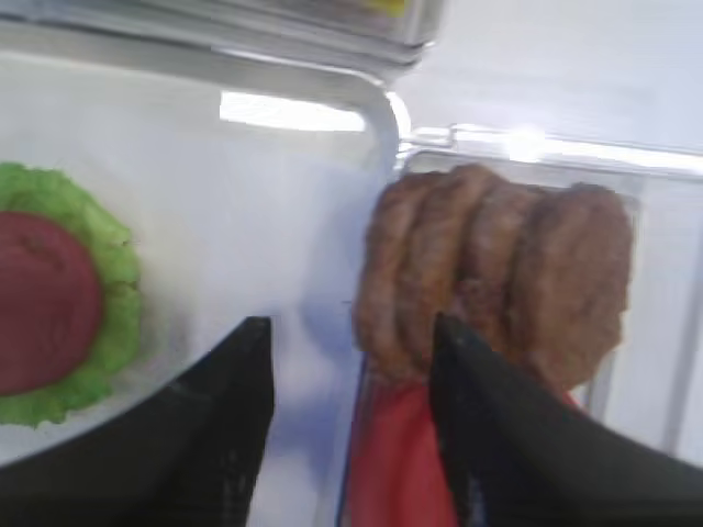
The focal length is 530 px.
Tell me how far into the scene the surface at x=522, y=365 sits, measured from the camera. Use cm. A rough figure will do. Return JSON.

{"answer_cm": 21}

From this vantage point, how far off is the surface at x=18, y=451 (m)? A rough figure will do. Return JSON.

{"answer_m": 0.27}

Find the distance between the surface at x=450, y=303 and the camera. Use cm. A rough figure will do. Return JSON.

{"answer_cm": 20}

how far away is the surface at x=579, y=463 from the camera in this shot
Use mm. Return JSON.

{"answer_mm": 61}

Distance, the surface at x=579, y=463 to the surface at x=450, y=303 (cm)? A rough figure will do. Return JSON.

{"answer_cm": 13}

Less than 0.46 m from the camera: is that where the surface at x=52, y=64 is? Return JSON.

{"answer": true}

